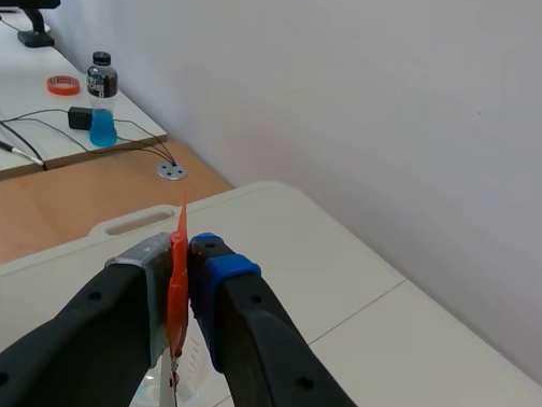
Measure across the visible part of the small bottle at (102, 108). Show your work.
Actual span ≈ 22.9 cm
Endpoints: (102, 52), (102, 146)
Apparent span = 146 − 52 = 94 px
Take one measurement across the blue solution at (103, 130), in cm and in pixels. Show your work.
Actual span ≈ 9.3 cm
Endpoints: (103, 109), (103, 146)
Apparent span = 146 − 109 = 37 px
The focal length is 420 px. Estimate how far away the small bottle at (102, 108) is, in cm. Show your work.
Depth = focal length × actual span ÷ apparent span = 420 × 22.9 ÷ 94 = 102.3 cm
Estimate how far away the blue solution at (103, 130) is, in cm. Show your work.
Depth = focal length × actual span ÷ apparent span = 420 × 9.3 ÷ 37 = 105.6 cm
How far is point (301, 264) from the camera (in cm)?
58.4
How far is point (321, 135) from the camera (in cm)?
79.0
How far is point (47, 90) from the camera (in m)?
1.220
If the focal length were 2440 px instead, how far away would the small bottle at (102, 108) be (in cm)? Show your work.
Depth = focal length × actual span ÷ apparent span = 2440 × 22.9 ÷ 94 = 594.4 cm
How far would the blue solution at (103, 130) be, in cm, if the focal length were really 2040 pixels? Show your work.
Depth = focal length × actual span ÷ apparent span = 2040 × 9.3 ÷ 37 = 512.8 cm
